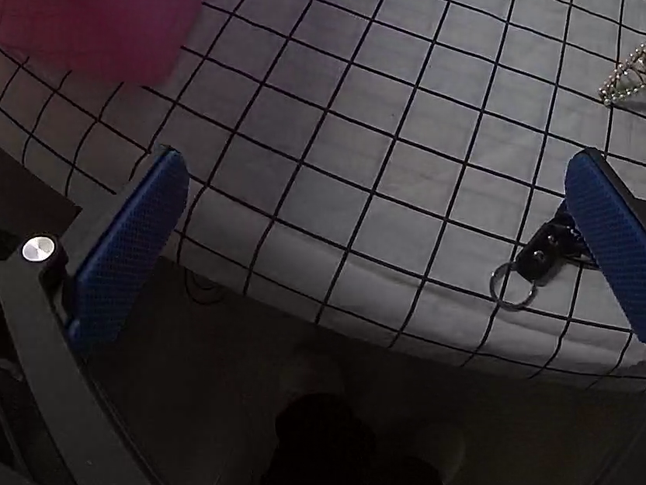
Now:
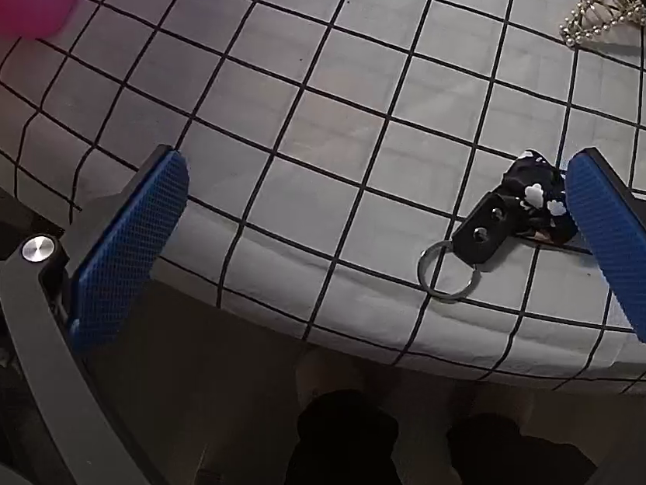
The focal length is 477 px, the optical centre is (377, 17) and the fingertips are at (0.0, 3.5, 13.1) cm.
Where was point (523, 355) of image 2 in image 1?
[569, 354]
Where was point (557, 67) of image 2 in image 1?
[596, 122]
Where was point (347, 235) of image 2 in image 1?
[434, 258]
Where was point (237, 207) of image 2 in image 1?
[343, 237]
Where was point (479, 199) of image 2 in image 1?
[537, 229]
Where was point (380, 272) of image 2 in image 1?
[461, 287]
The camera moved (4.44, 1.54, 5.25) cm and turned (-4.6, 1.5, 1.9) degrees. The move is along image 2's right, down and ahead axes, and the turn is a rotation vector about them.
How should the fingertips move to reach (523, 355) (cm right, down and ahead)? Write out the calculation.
Same point in image 1: (569, 354)
Lens distortion: too large to triangulate
Estimated depth: about 18.0 cm
Right of the camera: about 7.1 cm
Down from the camera: about 16.3 cm
Offset = (right, down, depth) - fingertips = (7.1, 16.3, 18.0) - (0.0, 3.5, 13.1) = (7.1, 12.8, 4.9) cm
Would the fingertips close on that exact spot? no
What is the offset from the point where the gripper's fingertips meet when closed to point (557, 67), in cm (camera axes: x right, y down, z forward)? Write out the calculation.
Same point in image 1: (596, 122)
Lens distortion: too large to triangulate
Estimated depth: about 26.1 cm
Right of the camera: about 10.4 cm
Down from the camera: about 2.9 cm
Offset = (right, down, depth) - fingertips = (10.4, 2.9, 26.1) - (0.0, 3.5, 13.1) = (10.4, -0.6, 13.0) cm
Would the fingertips close on that exact spot? no
